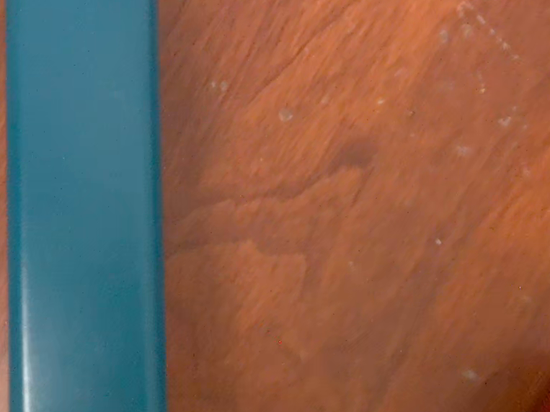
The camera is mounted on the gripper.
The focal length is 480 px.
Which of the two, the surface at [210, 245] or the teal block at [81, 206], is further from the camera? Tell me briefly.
The surface at [210, 245] is farther.
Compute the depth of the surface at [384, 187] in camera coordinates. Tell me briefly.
I'd say 5.3 inches.
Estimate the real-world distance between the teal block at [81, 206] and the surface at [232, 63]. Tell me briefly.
They're about 2.5 inches apart.
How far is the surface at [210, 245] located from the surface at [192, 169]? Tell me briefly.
Somewhere around 0.7 inches.
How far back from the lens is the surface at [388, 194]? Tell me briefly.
About 5.3 inches.
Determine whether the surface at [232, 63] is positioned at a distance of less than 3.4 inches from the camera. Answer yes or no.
No.
